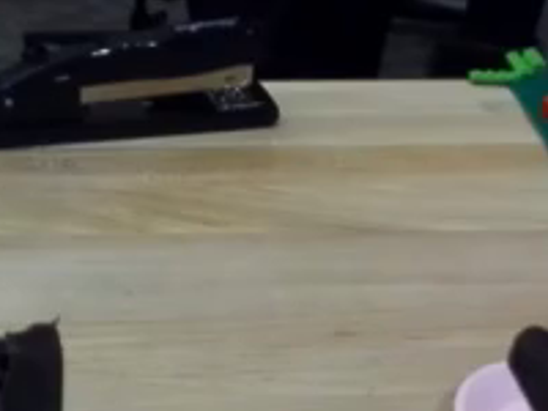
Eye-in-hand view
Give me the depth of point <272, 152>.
599 mm
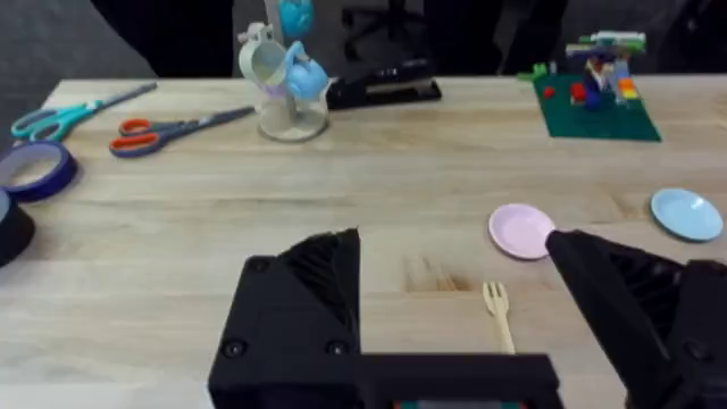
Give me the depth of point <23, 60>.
2075 mm
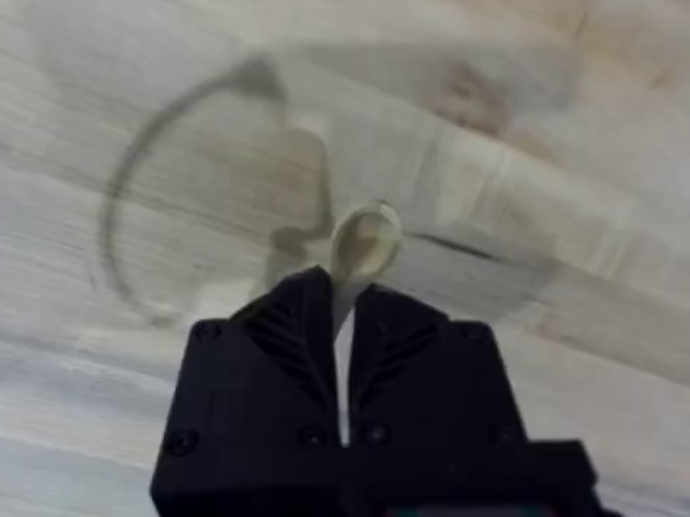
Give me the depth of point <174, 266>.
265 mm
